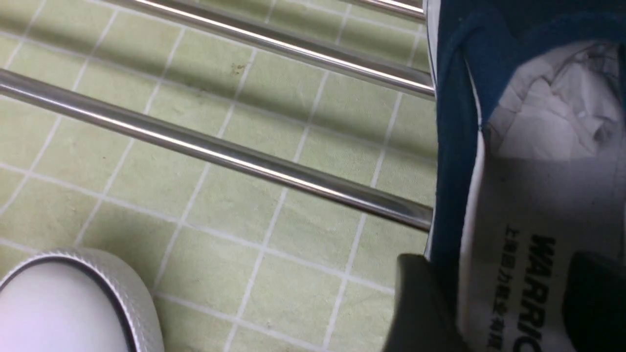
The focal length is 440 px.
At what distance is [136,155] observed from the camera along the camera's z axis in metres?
0.229

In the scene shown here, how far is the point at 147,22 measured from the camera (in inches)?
9.84

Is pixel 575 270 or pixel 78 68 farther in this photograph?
pixel 78 68

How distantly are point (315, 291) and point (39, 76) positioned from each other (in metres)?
0.190

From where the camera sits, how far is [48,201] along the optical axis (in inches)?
8.78

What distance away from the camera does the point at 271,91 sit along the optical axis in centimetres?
23.6

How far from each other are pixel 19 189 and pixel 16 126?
3.6 centimetres

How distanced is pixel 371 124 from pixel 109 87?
14.2 cm

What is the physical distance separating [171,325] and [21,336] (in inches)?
2.40

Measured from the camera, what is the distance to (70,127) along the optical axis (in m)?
0.235

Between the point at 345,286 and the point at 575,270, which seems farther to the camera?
the point at 345,286

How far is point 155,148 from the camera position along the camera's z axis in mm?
229

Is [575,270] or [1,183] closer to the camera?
[575,270]

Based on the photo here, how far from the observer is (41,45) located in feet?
0.817

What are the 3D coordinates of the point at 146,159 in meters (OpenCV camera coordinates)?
(-0.086, -0.011, 0.228)

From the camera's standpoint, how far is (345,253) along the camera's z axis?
21.3 cm

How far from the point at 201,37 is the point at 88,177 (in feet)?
0.314

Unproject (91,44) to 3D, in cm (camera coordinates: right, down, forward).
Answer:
(-12.4, -7.6, 24.8)

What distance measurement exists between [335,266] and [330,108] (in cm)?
8.2

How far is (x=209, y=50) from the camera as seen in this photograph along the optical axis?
0.244 meters

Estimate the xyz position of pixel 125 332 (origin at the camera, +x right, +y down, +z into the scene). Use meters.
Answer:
(-0.081, 0.066, 0.193)
